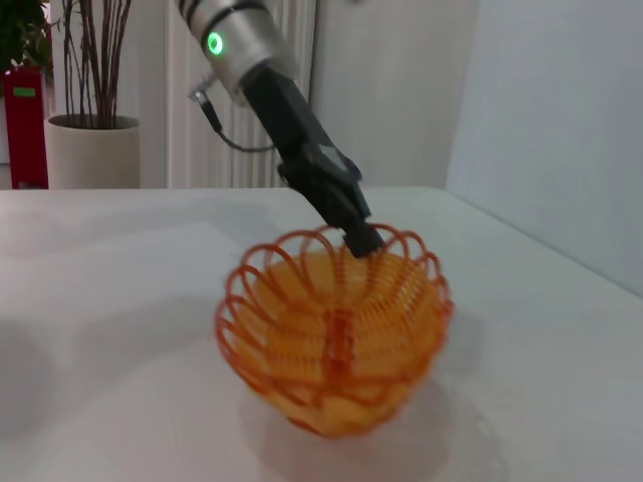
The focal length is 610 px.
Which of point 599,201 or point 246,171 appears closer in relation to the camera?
point 599,201

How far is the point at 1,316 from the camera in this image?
0.440m

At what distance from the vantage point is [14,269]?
0.512 m

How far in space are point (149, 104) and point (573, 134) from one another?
4.853 feet

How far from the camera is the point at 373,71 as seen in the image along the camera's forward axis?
1437 millimetres

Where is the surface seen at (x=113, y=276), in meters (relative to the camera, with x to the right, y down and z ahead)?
(-0.181, 0.029, 0.515)

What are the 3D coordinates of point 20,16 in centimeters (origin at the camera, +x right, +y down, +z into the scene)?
(-129.0, -94.9, 257.4)

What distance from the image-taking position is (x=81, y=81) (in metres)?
2.342

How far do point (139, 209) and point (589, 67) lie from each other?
0.507m

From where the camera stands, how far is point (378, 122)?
1419 millimetres

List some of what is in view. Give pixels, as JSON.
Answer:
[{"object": "basket", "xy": [332, 325]}]

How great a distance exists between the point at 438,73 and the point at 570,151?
541 millimetres

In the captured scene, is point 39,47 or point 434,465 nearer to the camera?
point 434,465

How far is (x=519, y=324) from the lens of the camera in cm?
50.2

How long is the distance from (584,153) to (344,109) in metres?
1.027

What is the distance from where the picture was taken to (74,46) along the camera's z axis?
7.834ft

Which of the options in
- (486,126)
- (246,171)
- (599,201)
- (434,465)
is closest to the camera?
(434,465)

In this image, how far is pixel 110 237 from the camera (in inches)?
23.56
